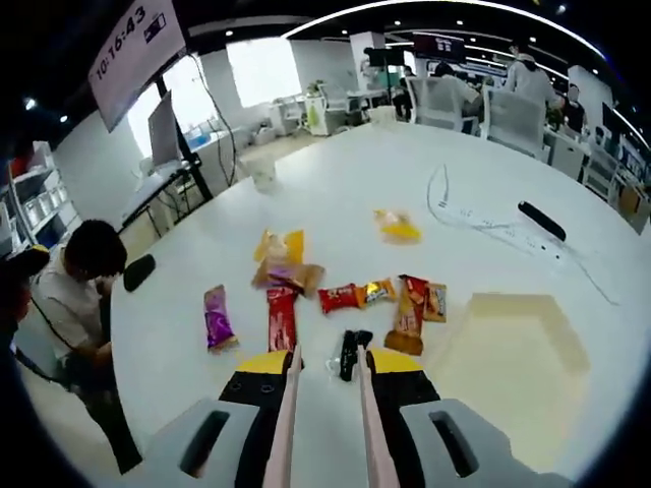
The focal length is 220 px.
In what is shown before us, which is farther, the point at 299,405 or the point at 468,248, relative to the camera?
the point at 468,248

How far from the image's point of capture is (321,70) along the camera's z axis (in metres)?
4.16

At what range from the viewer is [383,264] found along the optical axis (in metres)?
0.26

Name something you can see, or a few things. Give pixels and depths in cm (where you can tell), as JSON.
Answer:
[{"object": "container", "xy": [510, 351]}, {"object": "black snack", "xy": [350, 354], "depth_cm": 18.1}, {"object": "snack wrappers", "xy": [351, 297], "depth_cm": 22.4}]

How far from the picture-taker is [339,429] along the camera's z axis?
136 mm

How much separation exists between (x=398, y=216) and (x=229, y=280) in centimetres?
25.6

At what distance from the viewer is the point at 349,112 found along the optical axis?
2947 millimetres

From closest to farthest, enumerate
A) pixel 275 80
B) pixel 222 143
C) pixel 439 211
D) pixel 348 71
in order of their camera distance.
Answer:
pixel 439 211, pixel 222 143, pixel 275 80, pixel 348 71

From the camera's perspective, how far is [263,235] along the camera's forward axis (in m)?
0.31

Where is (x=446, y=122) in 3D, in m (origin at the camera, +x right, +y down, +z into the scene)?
(0.963, -1.071, 1.349)

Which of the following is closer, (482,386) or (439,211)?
(482,386)

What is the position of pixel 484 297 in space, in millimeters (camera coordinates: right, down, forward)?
(151, 44, 167)

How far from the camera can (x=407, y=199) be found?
35.0cm

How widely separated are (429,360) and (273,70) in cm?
565.5

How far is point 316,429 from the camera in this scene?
5.44 inches

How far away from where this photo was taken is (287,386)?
70 mm

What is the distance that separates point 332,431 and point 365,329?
0.348 ft

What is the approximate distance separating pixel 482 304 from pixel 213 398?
29.2 cm
